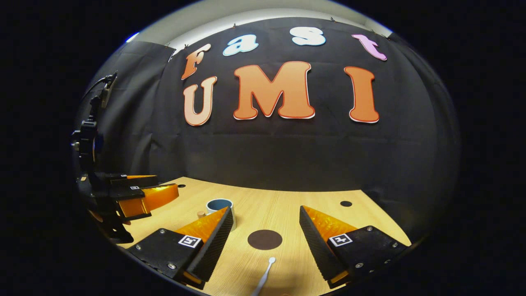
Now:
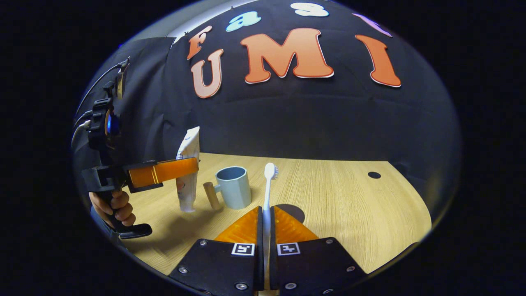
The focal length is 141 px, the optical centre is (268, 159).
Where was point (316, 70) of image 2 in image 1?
[299, 110]
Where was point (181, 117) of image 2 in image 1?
[168, 140]
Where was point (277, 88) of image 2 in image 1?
[262, 126]
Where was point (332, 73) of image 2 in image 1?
[313, 114]
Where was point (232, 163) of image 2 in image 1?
[216, 191]
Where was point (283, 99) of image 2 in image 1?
[266, 137]
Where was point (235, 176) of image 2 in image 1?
[222, 206]
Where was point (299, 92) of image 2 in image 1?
[281, 131]
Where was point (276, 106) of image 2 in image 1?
[259, 143]
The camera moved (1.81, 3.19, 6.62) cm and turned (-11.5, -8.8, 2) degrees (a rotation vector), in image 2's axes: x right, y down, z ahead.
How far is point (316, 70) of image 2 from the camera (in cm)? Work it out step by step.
In image 1: (299, 110)
Lens distortion: too large to triangulate
Depth ≈ 34.9 cm
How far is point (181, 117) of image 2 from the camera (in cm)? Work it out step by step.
In image 1: (168, 140)
Lens distortion: too large to triangulate
Depth ≈ 78.3 cm
